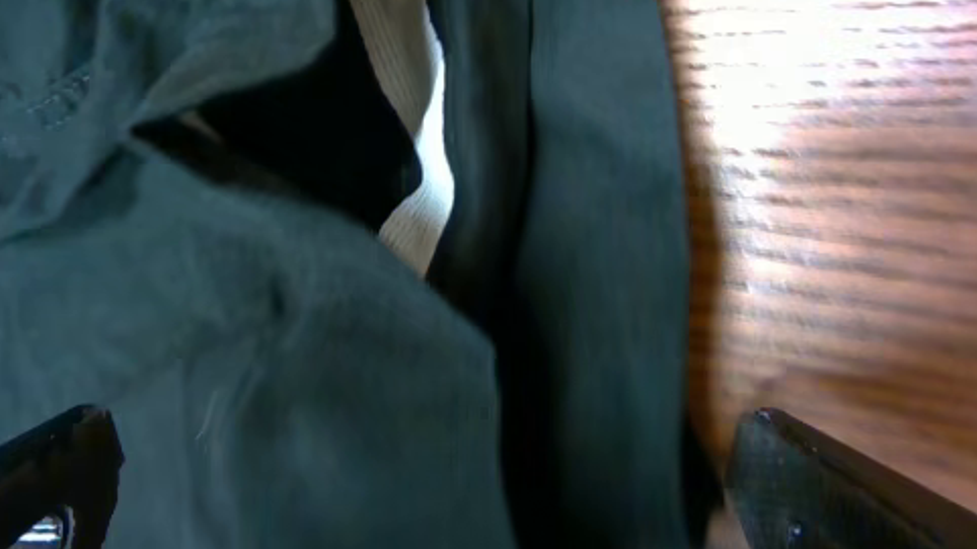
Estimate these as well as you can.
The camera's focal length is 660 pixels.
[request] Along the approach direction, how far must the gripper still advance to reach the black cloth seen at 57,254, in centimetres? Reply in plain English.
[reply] The gripper's remaining advance to be level with the black cloth seen at 57,254 is 9.4 centimetres.
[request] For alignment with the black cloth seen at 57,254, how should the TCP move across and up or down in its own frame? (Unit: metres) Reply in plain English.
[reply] To center the black cloth seen at 57,254 on the tool axis, the gripper moves 0.107 metres to the left and 0.022 metres down.
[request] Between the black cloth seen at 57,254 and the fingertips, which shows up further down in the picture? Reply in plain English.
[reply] The fingertips are further down in the picture.
